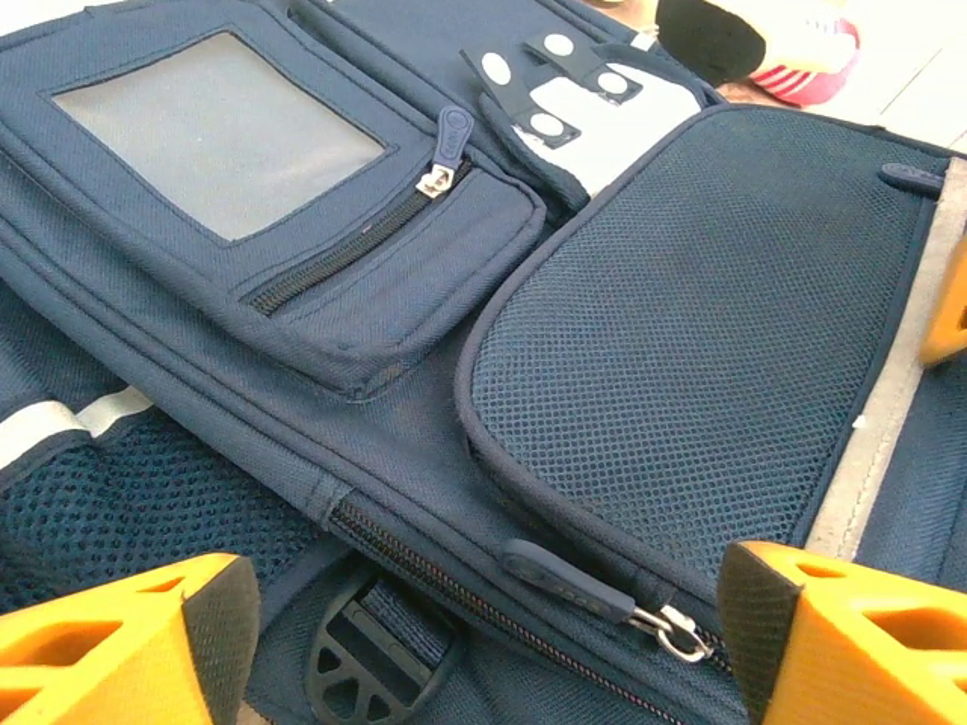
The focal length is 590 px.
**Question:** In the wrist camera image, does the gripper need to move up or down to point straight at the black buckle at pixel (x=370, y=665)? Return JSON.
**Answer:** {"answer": "down"}

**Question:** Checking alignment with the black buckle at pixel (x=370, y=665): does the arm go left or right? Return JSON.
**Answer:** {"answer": "left"}

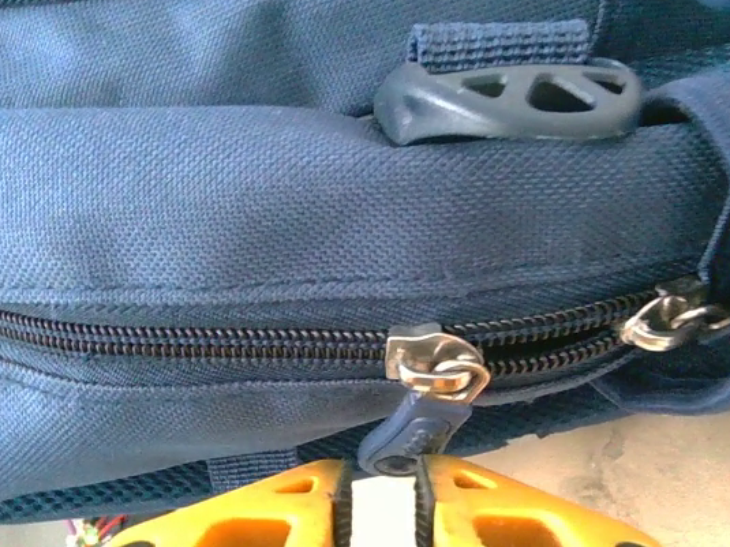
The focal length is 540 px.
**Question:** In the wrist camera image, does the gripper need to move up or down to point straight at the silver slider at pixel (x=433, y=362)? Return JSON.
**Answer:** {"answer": "up"}

